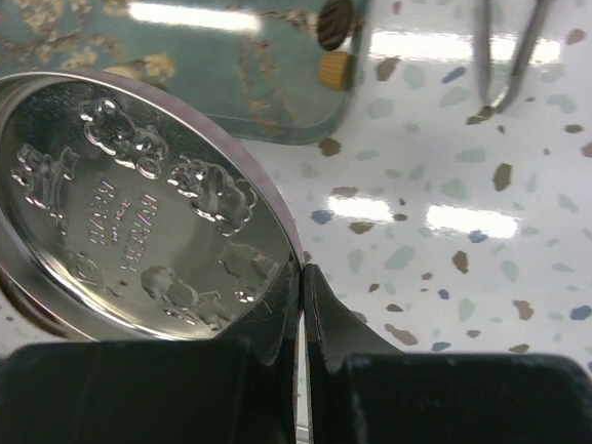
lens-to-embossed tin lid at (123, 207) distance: 15.5 centimeters
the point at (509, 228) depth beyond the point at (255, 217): 15.7 centimeters
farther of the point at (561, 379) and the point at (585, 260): the point at (585, 260)
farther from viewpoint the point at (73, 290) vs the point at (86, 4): the point at (86, 4)
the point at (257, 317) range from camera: 9.3 centimeters
